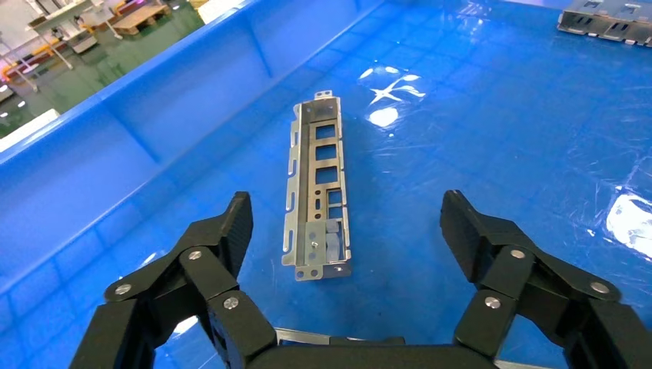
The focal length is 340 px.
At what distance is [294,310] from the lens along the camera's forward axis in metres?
0.18

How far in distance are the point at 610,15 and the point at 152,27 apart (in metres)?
5.36

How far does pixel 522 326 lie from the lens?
0.15 metres

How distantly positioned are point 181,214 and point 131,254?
4.1 cm

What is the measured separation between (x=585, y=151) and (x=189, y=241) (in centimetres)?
21.8

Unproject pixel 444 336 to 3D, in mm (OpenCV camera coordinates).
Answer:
(55, 69, 155)

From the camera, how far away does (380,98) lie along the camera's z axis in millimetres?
263

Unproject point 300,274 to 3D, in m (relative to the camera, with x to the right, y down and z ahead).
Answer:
(-0.013, 0.043, 0.170)

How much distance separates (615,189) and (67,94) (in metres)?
5.02

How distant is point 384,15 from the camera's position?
1.112 ft

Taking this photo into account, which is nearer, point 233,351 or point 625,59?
point 233,351

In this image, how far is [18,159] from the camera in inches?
7.92

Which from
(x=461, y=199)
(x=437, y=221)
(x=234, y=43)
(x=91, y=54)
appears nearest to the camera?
(x=461, y=199)

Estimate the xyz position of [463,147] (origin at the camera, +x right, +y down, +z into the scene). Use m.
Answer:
(0.089, -0.027, 0.217)

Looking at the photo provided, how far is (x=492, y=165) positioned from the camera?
0.668 feet

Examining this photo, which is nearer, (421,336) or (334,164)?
(421,336)

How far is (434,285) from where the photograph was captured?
0.17 meters

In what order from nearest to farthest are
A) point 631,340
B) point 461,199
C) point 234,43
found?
point 631,340 < point 461,199 < point 234,43

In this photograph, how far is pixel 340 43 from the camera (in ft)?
1.07

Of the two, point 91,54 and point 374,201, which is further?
point 91,54

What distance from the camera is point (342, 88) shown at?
0.28 m

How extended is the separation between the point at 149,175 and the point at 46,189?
0.212ft

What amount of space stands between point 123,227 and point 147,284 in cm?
17.0
